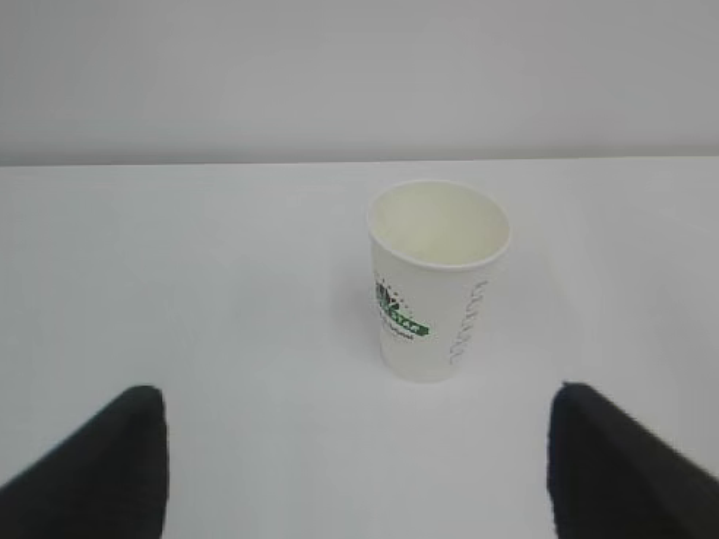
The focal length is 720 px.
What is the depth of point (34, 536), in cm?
7.4
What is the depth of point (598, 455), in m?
0.10
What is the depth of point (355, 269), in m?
0.56
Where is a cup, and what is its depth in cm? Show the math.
Pixel: (440, 235)
Edge pixels: (434, 180), (454, 370)
Span in pixels = √((454 − 434)² + (370 − 180)²) = 191 px
Physical span ≈ 12.6 cm
Distance from the camera = focal length × physical span ÷ span in pixels = 720 × 12.6 ÷ 191 = 47.5 cm
